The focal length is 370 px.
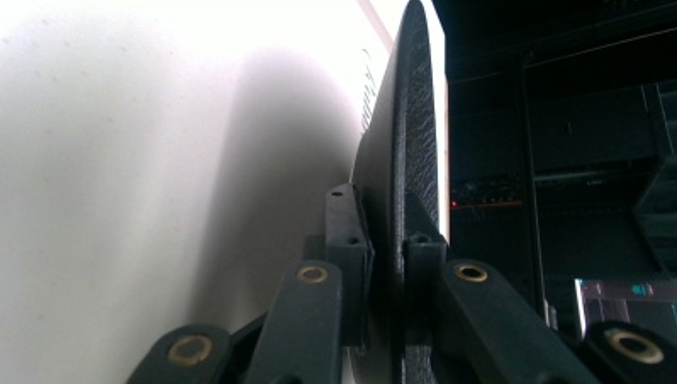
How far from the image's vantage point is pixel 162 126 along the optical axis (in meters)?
0.128

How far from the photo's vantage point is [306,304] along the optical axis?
0.062 meters

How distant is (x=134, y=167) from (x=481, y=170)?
154.2 cm

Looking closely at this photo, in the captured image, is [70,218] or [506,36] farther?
[506,36]

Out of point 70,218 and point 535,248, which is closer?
point 70,218

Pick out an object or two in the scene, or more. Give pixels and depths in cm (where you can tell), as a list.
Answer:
- plate (414, 114)
- tray (150, 197): 12.2 cm

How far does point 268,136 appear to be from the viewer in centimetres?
17.9

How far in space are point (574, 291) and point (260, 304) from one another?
5.433 feet

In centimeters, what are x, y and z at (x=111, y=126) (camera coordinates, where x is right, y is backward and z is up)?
(-7.0, -11.3, 2.0)

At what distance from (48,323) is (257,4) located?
155mm

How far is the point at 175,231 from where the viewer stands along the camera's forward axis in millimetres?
129

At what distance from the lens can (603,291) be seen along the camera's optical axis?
142.1cm

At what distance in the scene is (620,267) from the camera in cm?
142.8

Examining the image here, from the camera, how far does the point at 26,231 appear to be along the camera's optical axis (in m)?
0.093

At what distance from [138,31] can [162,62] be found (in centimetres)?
1.2

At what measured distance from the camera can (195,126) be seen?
0.462 feet

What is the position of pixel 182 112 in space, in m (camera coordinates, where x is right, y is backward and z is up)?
(-0.058, -0.136, 0.029)

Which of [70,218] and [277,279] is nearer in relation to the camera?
[70,218]
